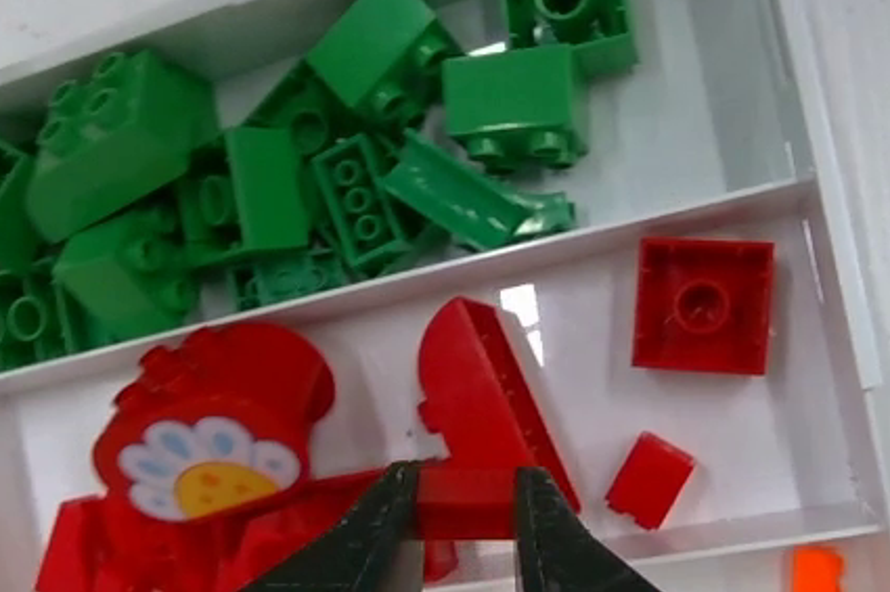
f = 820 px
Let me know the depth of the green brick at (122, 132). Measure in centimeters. Roughly 20.2 cm from the viewpoint.
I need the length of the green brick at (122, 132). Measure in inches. around 2.2 in
